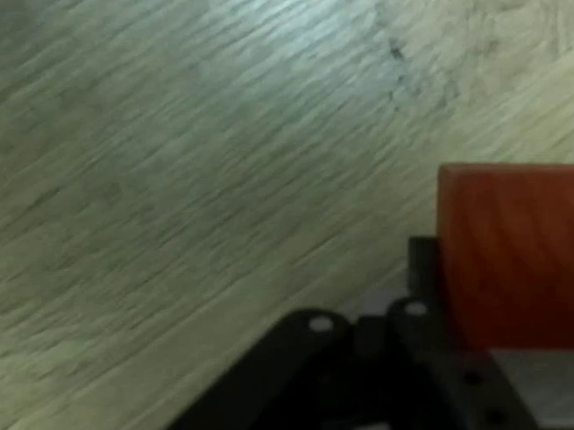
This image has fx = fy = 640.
Prompt: Give the pixel coordinates of the orange block. It may not be in the frame, in which case answer 'absent'.
Response: [537, 255]

Prompt: Distance of point [267, 279] from the lens? Reply in plain English.
Response: 17.4 cm from the camera.

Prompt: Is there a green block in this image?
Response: No.

